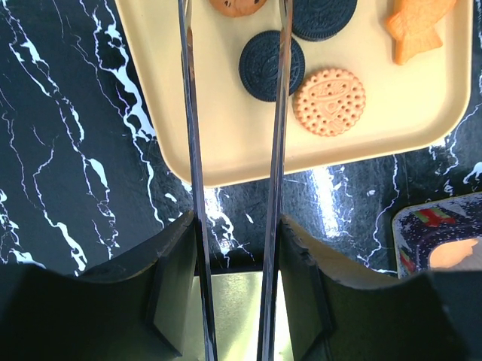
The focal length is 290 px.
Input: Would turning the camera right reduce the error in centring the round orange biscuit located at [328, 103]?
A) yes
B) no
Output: A
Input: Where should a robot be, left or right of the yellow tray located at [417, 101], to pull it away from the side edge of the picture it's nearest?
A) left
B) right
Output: A
